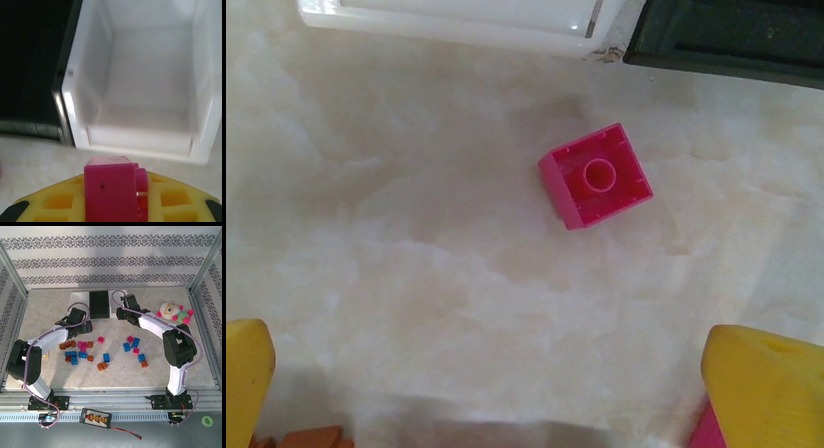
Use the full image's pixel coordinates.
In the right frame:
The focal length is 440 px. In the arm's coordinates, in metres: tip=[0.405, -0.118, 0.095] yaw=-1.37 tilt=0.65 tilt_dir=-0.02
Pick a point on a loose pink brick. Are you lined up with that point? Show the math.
Loose pink brick: at (596, 176)
Where the gripper would land if lowered straight down: (453, 309)
Offset right in the picture ~ 0.053 m
Offset up in the picture ~ 0.051 m
Picture right, in the arm's axes = (cos(yaw), sin(yaw)) = (cos(-1.37), sin(-1.37)) = (0.199, -0.980)
Picture up, in the arm's axes = (-sin(yaw), cos(yaw)) = (0.980, 0.199)
Move = offset right * picture right + offset up * picture up = 0.053 * (0.199, -0.980) + 0.051 * (0.980, 0.199) = (0.061, -0.042) m
Target = tip + move = (0.405, -0.118) + (0.061, -0.042) = (0.466, -0.160) m
Distance to move = sqrt(0.061**2 + (-0.042)**2) = 0.074 m
Lined up (within 0.02 m)? 0.074 >= 0.02, so no
